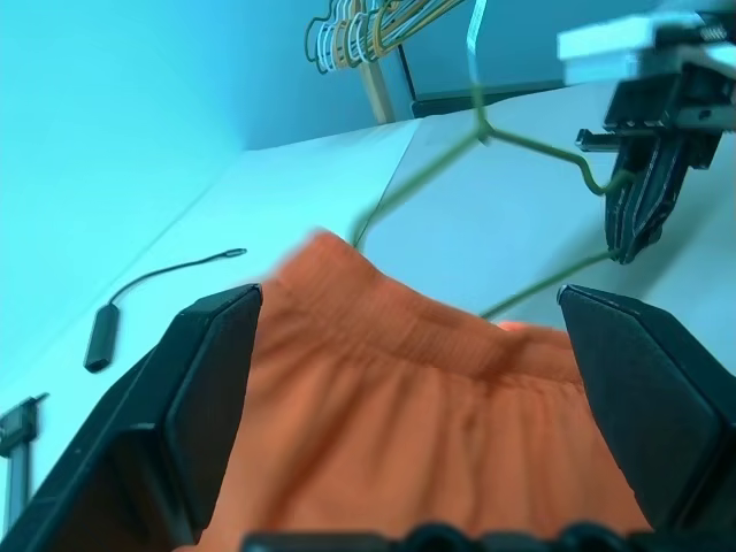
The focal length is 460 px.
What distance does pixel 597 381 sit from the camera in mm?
90

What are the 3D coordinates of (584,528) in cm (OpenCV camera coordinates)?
(2.6, 3.0, 5.3)

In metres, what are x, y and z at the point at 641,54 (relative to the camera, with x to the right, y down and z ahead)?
(0.141, -0.113, 0.225)

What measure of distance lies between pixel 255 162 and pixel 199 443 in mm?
862

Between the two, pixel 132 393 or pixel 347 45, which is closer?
pixel 132 393

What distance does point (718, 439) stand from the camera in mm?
61

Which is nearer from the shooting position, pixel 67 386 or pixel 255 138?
pixel 67 386

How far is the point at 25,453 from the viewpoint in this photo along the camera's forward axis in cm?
42.8

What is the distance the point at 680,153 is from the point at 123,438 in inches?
11.33

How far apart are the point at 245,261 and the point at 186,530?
0.532m

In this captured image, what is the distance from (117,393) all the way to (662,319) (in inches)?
3.51

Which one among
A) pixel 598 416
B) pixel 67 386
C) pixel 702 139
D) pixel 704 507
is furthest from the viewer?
pixel 67 386

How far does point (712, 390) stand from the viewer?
0.208 ft

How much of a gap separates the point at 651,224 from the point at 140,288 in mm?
610

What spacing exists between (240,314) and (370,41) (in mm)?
655

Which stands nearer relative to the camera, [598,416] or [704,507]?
[704,507]

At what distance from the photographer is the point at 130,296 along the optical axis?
0.625 metres

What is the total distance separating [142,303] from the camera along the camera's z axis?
59.8cm

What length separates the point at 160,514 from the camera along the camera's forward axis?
6.5cm

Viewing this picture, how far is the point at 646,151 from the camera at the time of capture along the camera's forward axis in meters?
0.261

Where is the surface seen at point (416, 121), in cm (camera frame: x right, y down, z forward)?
(9.1, -26.5, 76.7)

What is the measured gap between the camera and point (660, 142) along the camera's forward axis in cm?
24.8

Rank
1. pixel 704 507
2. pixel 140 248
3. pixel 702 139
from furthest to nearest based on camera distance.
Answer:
pixel 140 248 → pixel 702 139 → pixel 704 507
